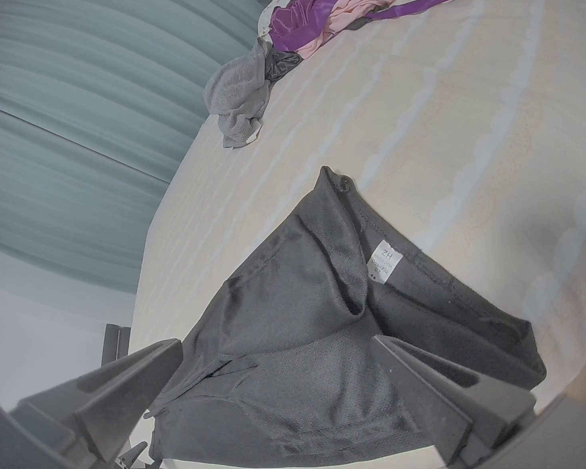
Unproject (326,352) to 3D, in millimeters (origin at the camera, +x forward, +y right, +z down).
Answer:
(134, 25, 82)

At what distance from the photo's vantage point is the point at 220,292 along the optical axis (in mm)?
248

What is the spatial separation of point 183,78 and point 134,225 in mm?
1315

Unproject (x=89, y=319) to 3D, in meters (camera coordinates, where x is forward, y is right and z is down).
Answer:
(1.506, -2.167, 0.914)

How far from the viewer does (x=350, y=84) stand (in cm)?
23.0

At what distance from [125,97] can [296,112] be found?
1.514 m

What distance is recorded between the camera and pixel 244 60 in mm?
386

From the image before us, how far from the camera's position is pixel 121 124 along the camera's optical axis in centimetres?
107.5

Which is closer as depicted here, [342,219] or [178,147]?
[342,219]

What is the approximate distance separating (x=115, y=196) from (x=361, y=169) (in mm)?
1940

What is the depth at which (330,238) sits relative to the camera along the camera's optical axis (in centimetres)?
17.0

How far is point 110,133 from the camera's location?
106.7cm

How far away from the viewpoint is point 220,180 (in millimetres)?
439

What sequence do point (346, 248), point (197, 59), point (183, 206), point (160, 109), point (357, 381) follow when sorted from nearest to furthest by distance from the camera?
1. point (357, 381)
2. point (346, 248)
3. point (183, 206)
4. point (197, 59)
5. point (160, 109)

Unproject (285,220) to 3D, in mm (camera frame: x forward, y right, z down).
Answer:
(215, -7, -14)

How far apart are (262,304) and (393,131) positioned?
20.1cm

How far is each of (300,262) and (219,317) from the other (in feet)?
0.441

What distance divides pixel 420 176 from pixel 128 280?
8.912 ft

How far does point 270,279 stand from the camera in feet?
0.660

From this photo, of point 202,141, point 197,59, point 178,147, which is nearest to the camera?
point 202,141

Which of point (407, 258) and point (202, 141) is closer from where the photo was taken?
point (407, 258)

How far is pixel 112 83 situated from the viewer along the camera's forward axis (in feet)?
2.890

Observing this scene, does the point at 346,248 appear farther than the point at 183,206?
No
